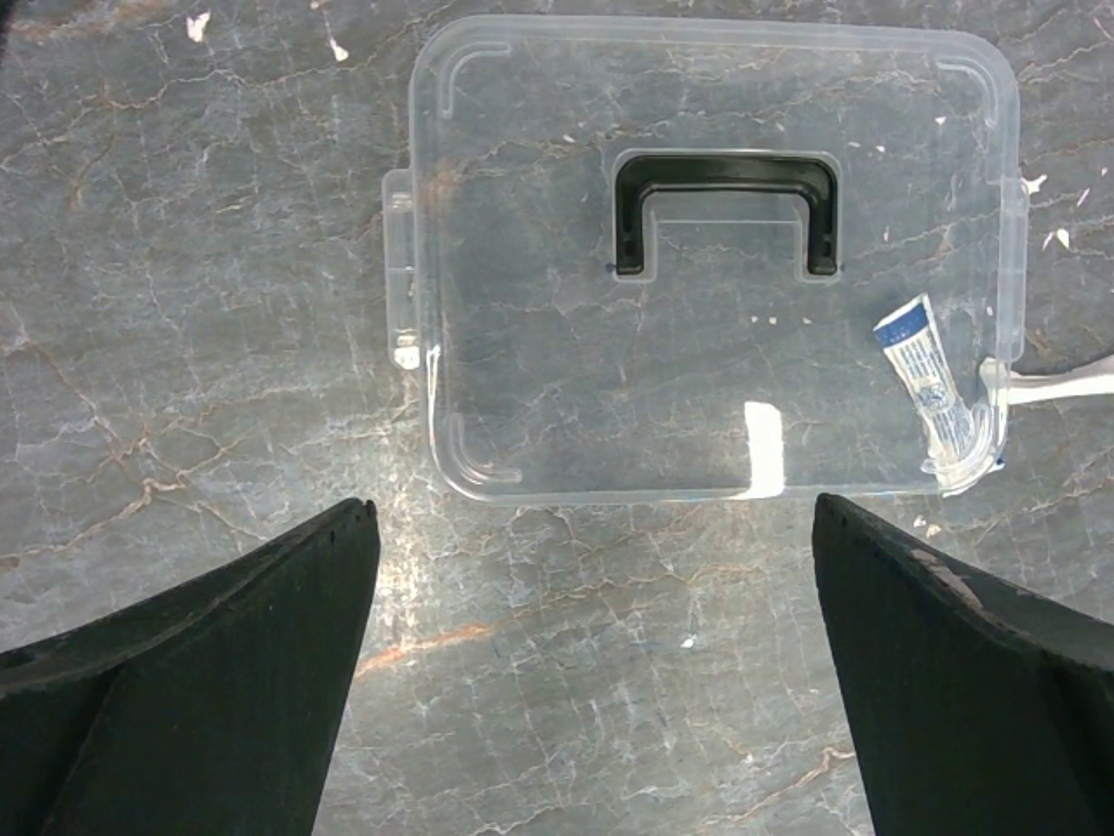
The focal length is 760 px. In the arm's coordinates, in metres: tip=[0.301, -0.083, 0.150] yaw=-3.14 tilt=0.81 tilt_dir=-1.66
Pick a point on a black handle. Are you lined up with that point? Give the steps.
Black handle: at (653, 173)
Spot straight below the gripper: (560, 440)
Offset right in the picture ≈ 0.031 m
Offset up in the picture ≈ 0.093 m
Picture right, in the arm's axes = (cos(yaw), sin(yaw)) = (cos(-3.14), sin(-3.14)) = (-1.000, -0.002)
Picture up, in the arm's axes = (-sin(yaw), cos(yaw)) = (0.002, -1.000)
Move = offset right × picture right + offset up × picture up = 0.031 × (-1.000, -0.002) + 0.093 × (0.002, -1.000) = (-0.031, -0.093) m
Goal = tip + move = (0.301, -0.083) + (-0.031, -0.093) = (0.270, -0.176) m
Length of the move = √((-0.031)² + (-0.093)²) = 0.098 m
Lined up (within 0.02 m)? 0.098 ≥ 0.02, so no
